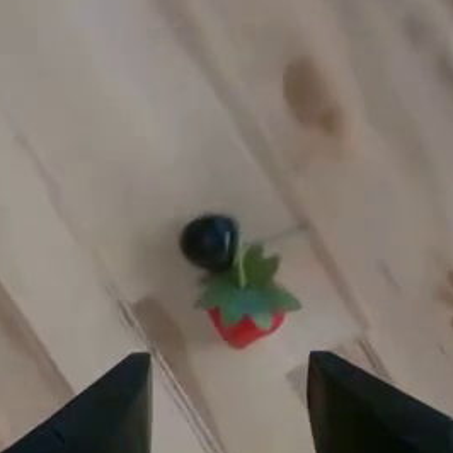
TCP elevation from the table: 13.9 cm
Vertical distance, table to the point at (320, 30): 0.0 cm
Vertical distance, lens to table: 24.3 cm
